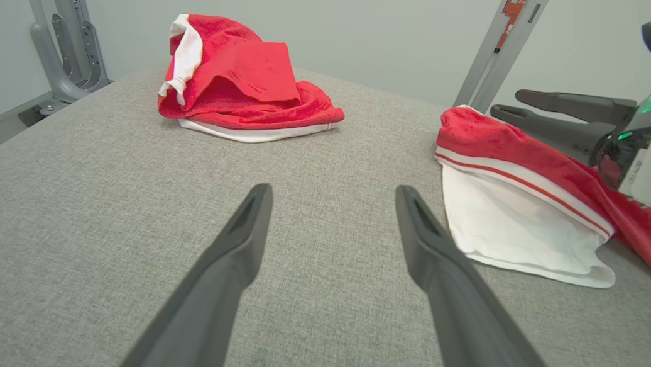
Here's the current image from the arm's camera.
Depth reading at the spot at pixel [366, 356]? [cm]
I'd estimate 16.9cm.
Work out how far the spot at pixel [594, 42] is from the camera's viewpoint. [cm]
I'd say 59.3cm.
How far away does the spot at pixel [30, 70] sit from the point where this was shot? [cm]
It's roughly 69.2cm from the lens.
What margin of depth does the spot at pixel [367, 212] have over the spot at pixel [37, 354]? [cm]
Close to 9.3cm.
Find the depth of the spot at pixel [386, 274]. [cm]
Roughly 20.4cm.
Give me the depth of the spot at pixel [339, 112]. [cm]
It's 30.2cm away.
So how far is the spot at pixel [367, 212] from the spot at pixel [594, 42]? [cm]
About 69.1cm apart.
